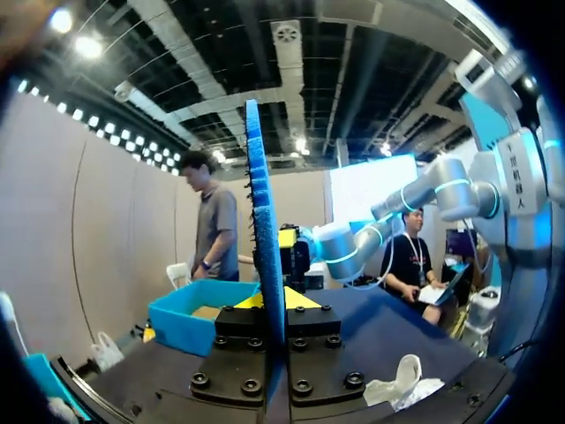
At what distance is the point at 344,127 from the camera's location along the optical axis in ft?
16.503

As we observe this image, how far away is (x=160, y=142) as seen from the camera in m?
4.892

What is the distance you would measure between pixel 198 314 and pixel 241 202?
220.6 centimetres

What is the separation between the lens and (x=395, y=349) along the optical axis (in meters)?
0.358

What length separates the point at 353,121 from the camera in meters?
4.741

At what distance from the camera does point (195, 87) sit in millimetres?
3342

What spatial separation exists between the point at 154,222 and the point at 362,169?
2.469 m

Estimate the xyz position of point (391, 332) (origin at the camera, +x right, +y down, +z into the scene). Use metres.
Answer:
(0.371, 0.390, 0.454)

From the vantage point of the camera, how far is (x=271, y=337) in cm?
6.8

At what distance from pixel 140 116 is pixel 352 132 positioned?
21.657ft

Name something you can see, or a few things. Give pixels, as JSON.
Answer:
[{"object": "shoe", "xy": [402, 381]}, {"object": "insole", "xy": [263, 222]}]

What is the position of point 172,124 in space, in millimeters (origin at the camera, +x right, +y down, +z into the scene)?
(-3293, -2771, 4494)

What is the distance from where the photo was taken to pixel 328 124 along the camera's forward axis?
5.036 metres

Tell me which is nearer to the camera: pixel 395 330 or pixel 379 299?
pixel 395 330

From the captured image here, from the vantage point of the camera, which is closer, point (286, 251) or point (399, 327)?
point (286, 251)

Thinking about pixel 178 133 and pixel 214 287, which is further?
pixel 178 133

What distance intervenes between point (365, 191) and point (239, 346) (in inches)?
81.20

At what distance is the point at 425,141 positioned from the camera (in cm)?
454.0
